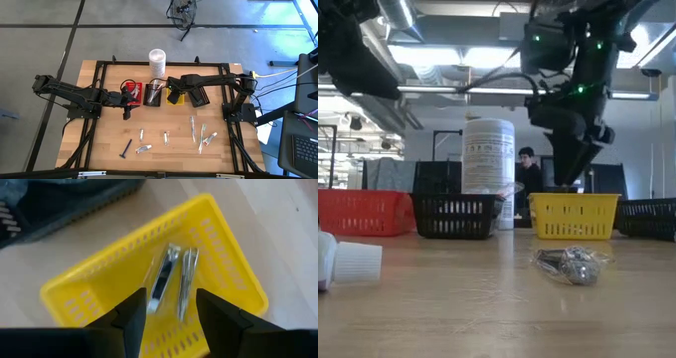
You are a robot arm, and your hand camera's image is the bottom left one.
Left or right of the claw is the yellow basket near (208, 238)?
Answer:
Right
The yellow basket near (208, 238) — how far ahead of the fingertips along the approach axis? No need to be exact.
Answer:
6 cm
